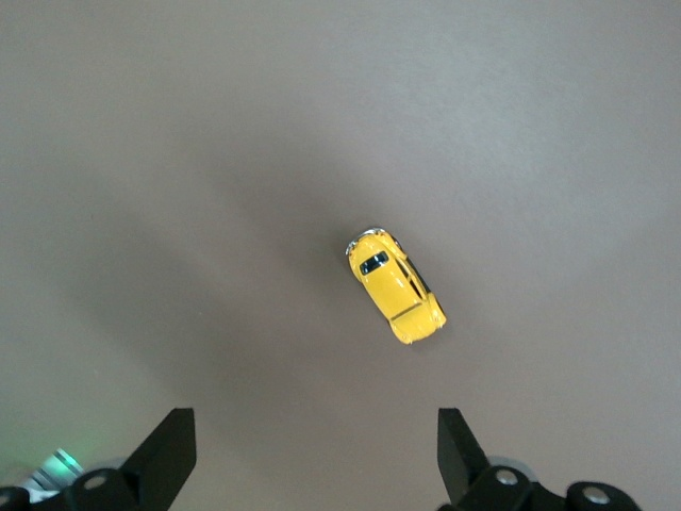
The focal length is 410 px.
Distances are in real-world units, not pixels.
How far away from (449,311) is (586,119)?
0.191 m

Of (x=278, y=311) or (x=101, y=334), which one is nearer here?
(x=278, y=311)

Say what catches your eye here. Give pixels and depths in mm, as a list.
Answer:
- yellow beetle car (394,283): 340 mm

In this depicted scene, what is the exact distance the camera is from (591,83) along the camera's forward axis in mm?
313

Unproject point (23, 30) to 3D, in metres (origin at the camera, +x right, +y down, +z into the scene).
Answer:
(-0.284, -0.204, 0.365)

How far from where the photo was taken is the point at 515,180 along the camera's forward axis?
0.339m

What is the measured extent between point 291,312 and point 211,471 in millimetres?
220

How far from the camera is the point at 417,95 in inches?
13.12

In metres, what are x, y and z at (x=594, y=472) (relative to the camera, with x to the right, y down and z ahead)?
(0.241, 0.204, 0.394)

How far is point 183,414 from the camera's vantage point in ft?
0.461

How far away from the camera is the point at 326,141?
353mm

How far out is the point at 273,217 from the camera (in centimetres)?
37.6

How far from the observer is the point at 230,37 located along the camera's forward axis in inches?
13.47

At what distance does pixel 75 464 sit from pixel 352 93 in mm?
526

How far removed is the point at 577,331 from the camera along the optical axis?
36.3 centimetres

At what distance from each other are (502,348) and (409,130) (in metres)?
0.213

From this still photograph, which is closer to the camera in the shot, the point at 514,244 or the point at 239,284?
the point at 514,244

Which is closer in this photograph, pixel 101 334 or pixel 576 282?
pixel 576 282
